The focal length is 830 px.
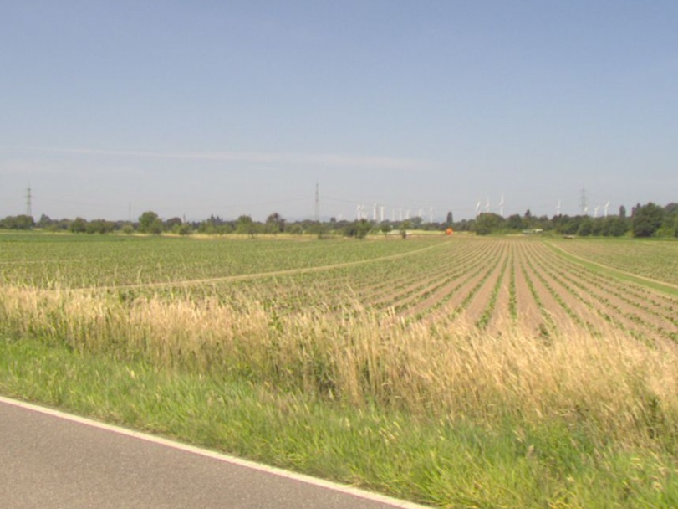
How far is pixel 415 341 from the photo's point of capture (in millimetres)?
14769

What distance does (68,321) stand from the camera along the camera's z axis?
10.4 metres

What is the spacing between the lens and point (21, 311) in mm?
10526

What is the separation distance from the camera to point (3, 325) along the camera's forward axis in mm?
10861

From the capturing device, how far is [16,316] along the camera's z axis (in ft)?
34.5

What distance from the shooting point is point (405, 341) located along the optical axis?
49.0 feet

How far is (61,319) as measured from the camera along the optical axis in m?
10.5
